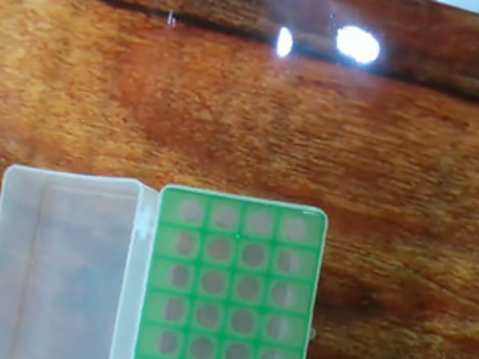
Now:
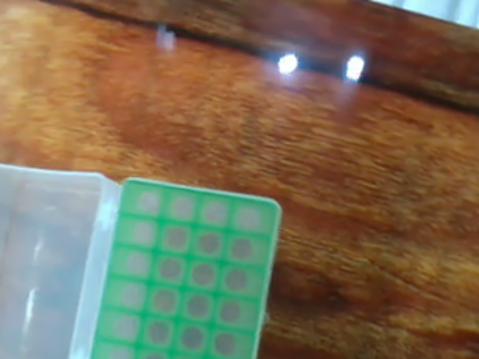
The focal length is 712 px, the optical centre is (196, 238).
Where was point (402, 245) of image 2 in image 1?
[437, 248]
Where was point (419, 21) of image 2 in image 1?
[453, 14]
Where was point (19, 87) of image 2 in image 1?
[38, 81]
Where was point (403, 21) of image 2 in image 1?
[437, 14]
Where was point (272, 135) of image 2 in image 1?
[302, 132]
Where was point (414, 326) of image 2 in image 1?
[449, 332]
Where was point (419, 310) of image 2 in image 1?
[454, 316]
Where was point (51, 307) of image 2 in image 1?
[78, 314]
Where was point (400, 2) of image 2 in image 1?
out of view
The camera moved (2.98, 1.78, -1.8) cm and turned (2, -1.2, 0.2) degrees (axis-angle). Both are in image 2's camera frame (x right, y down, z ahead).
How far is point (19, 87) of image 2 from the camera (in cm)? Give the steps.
Match in image 1: (38, 81)
Lens distortion: small
Corrected for the turn = (38, 81) rotated by (-2, 1.2, -0.2) degrees = (54, 108)
Parallax in x = 54 − 19 = 35 px
Pixels from centre = 54 − 196 = -142 px
Depth = (focal length × move right − pixels from centre × move ahead) / parallax = (712 × 2.98 − (-142) × (-1.8)) / 35 = (2121.76 − 255.6) / 35 = 1866.16 / 35 = 53.3 cm
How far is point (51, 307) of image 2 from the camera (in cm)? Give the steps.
Match in image 1: (78, 314)
Lens distortion: small
Corrected for the turn = (78, 314) rotated by (-2, 1.2, -0.2) degrees = (93, 339)
Parallax in x = 93 − 51 = 42 px
Pixels from centre = 93 − 196 = -103 px
Depth = (focal length × move right − pixels from centre × move ahead) / parallax = (712 × 2.98 − (-103) × (-1.8)) / 42 = (2121.76 − 185.4) / 42 = 1936.36 / 42 = 46.1 cm
